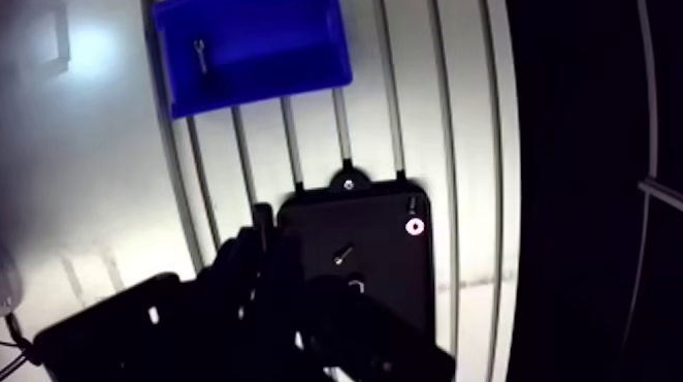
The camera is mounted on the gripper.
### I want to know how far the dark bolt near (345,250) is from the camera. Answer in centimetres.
39.4 centimetres.

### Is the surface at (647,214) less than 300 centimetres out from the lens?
Yes.

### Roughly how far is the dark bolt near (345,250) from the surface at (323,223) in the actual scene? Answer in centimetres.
3.5 centimetres.

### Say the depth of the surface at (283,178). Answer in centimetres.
38.6 centimetres.

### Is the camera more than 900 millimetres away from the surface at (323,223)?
No.

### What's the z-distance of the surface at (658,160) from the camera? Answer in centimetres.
126.7 centimetres.

